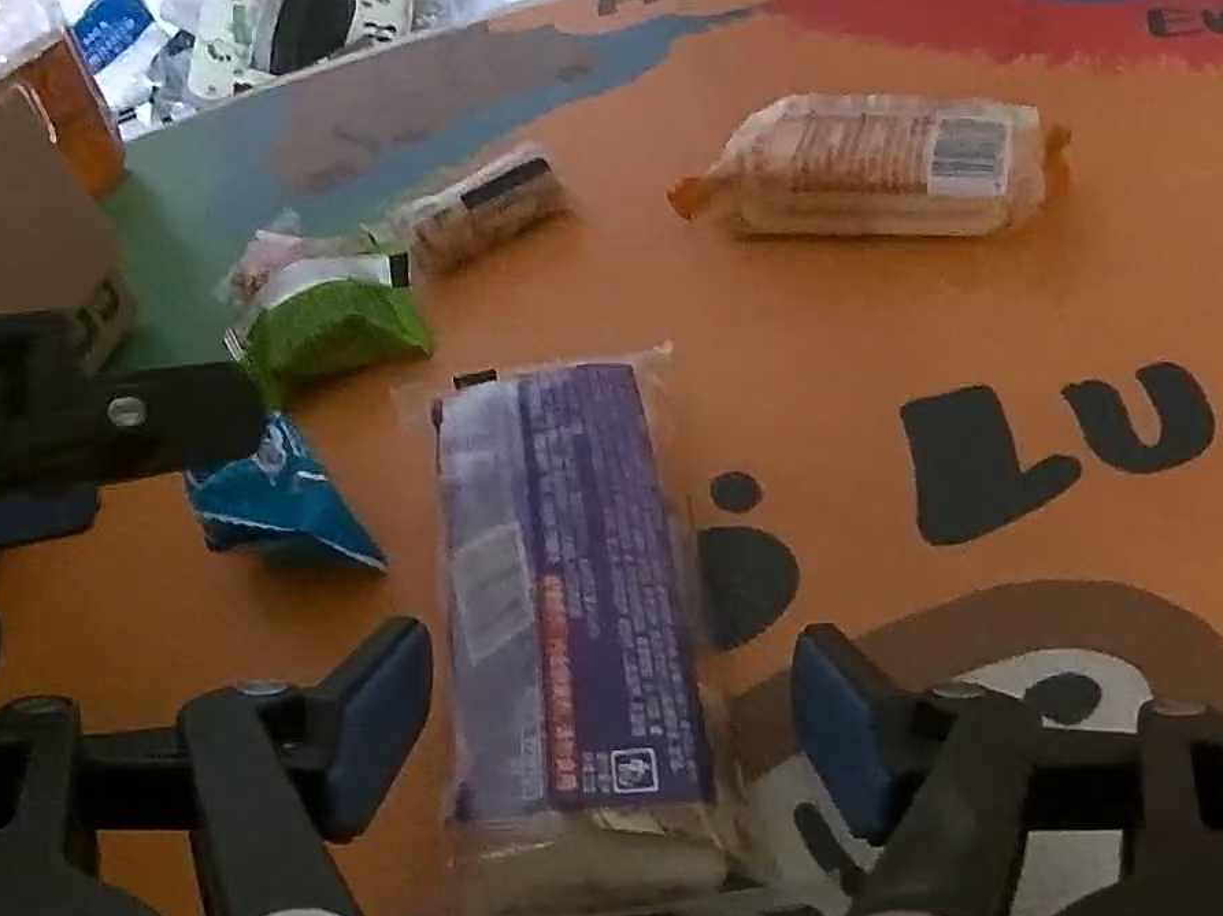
In this picture, how far from the camera is the green packet at column 337, row 314, in millimetres? A rough figure will do.

274 mm

Give your best guess for how wide the green packet at column 337, row 314 is. Answer in millimetres. A rough figure will do.

34 mm

